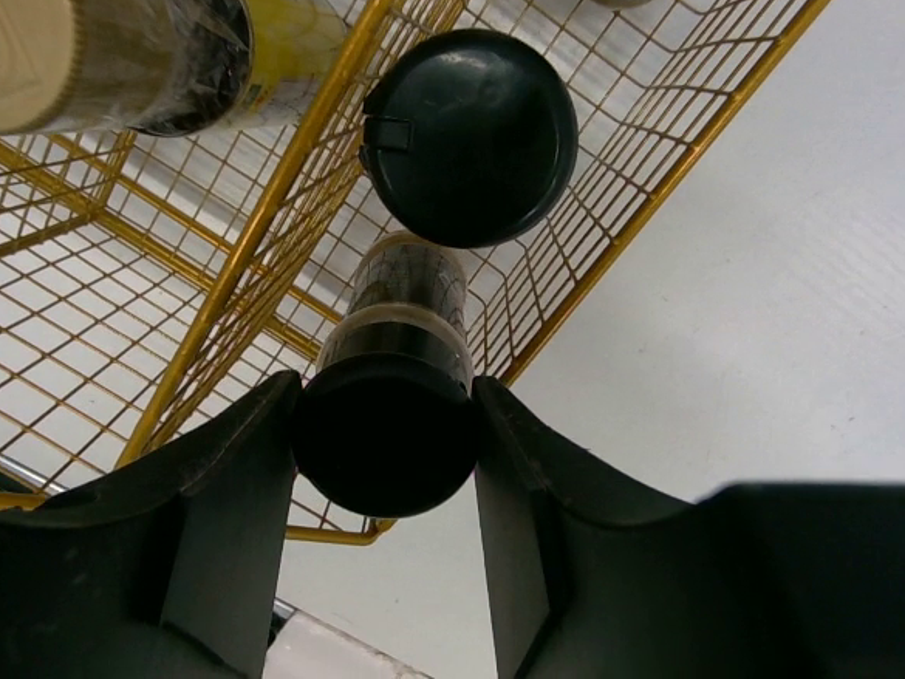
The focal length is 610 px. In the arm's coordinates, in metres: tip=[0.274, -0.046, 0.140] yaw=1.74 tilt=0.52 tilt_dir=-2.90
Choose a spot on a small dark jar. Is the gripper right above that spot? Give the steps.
Small dark jar: pixel (390, 308)
Where the gripper would land: (387, 386)
Offset right in the image ≈ 0.000 m
Offset up in the image ≈ 0.017 m
Image right, in the arm's axes = (cos(yaw), sin(yaw)) = (cos(1.74), sin(1.74)) = (-0.168, 0.986)
Image up, in the arm's axes = (-sin(yaw), cos(yaw)) = (-0.986, -0.168)
Move = offset right × image right + offset up × image up = 0.000 × (-0.168, 0.986) + 0.017 × (-0.986, -0.168) = (-0.017, -0.003) m
New position = tip + move = (0.274, -0.046) + (-0.017, -0.003) = (0.257, -0.049) m
Length of the move = √((-0.017)² + (-0.003)²) = 0.017 m
Lined up (within 0.02 m)? 0.017 < 0.02, so yes
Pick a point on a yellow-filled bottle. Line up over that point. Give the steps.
Yellow-filled bottle: pixel (92, 30)
Where the gripper would land: (387, 386)
Offset right in the image ≈ -0.029 m
Offset up in the image ≈ 0.076 m
Image right, in the arm's axes = (cos(yaw), sin(yaw)) = (cos(1.74), sin(1.74)) = (-0.168, 0.986)
Image up, in the arm's axes = (-sin(yaw), cos(yaw)) = (-0.986, -0.168)
Move = offset right × image right + offset up × image up = -0.029 × (-0.168, 0.986) + 0.076 × (-0.986, -0.168) = (-0.070, -0.041) m
New position = tip + move = (0.274, -0.046) + (-0.070, -0.041) = (0.204, -0.087) m
Length of the move = √((-0.070)² + (-0.041)²) = 0.081 m
Lined up before moving (within 0.02 m)? 0.081 ≥ 0.02, so no
